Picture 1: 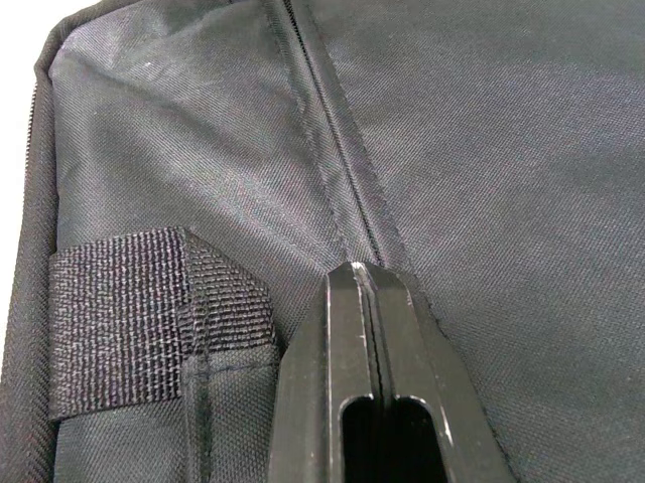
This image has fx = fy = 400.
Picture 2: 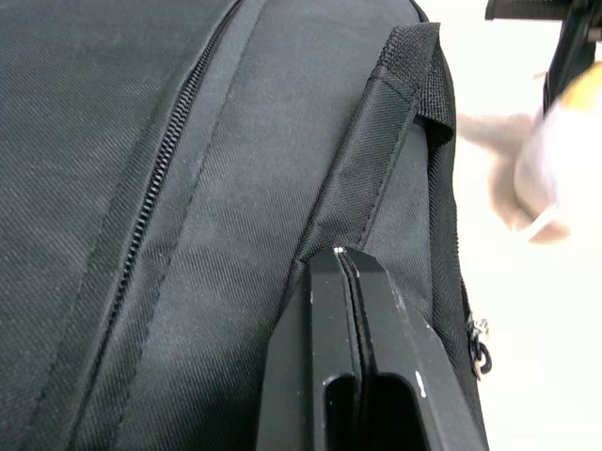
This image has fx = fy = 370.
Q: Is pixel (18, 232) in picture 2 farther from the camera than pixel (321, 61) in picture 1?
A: No
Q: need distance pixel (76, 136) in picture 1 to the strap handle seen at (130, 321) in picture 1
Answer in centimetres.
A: Approx. 7.6cm
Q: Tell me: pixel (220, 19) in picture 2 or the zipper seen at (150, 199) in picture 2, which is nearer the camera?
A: The zipper seen at (150, 199) in picture 2
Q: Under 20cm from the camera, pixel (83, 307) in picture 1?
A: Yes
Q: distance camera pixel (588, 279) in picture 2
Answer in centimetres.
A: Approx. 13.6cm
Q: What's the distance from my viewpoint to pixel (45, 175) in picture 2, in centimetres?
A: Approx. 9.0cm
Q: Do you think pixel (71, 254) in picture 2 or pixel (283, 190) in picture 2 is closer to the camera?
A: Pixel (71, 254) in picture 2
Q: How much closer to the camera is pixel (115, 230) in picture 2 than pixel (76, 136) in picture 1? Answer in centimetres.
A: 4.6cm
